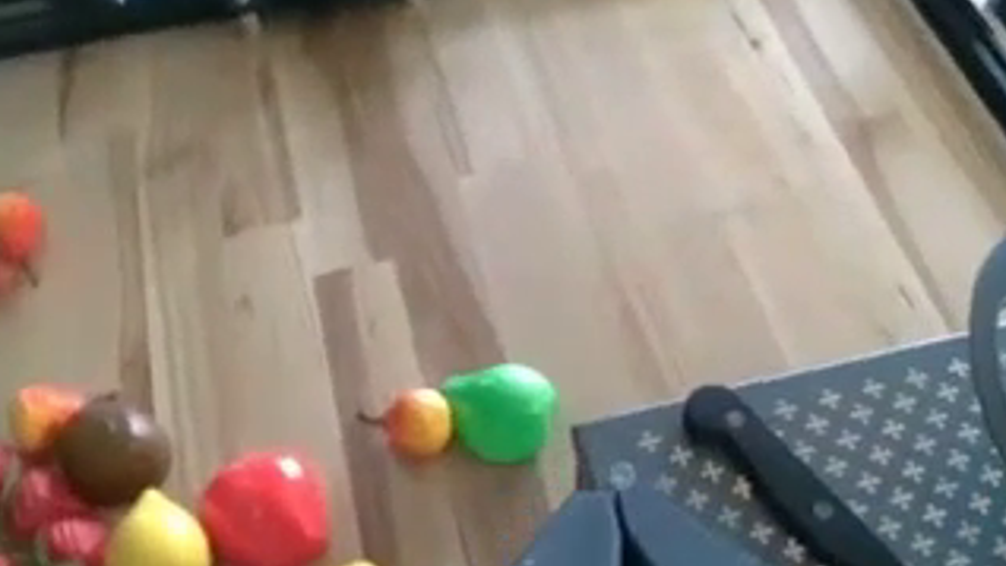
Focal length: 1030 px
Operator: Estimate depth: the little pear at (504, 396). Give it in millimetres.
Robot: 482 mm.
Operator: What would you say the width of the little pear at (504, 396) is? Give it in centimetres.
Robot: 4.9 cm.
